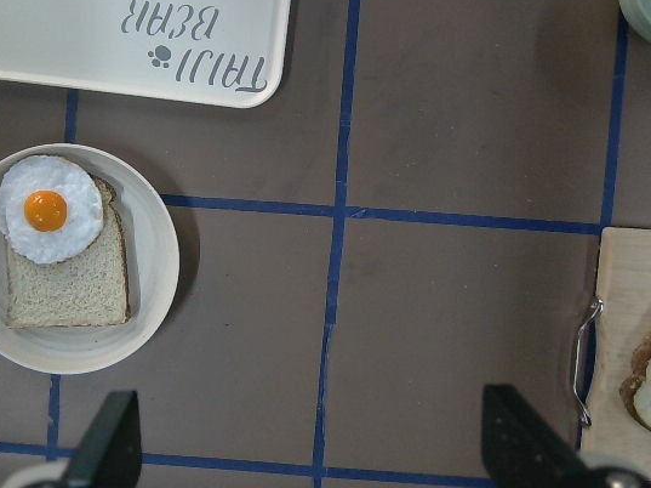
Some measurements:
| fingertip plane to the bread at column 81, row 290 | 32.4cm |
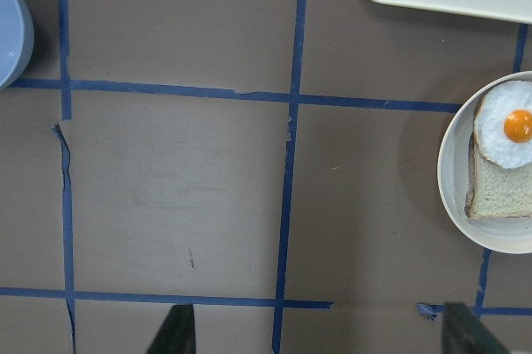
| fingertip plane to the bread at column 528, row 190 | 29.1cm |
